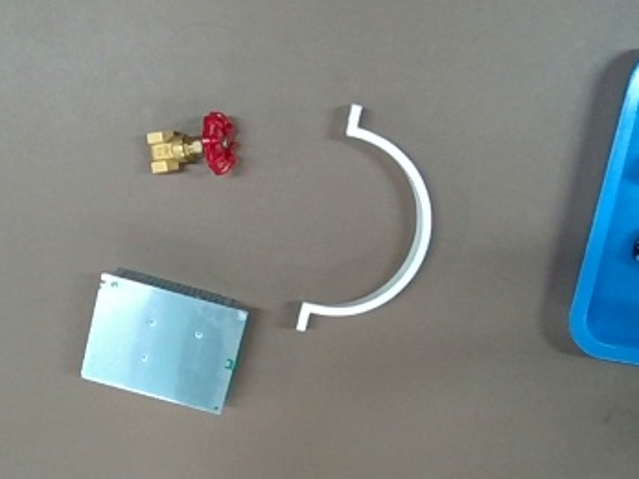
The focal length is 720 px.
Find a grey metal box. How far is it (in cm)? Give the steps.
Position in the image: (164, 338)
Endpoints: (93, 320), (235, 359)
Span in pixels = √((235 - 93)² + (359 - 320)²) = 147 px
Actual span ≈ 12.8 cm
Depth = focal length · actual span / span in pixels = 720 · 12.8 / 147 = 62.7 cm
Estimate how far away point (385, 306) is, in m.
0.642
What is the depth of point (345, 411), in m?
0.665
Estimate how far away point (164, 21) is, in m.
0.603
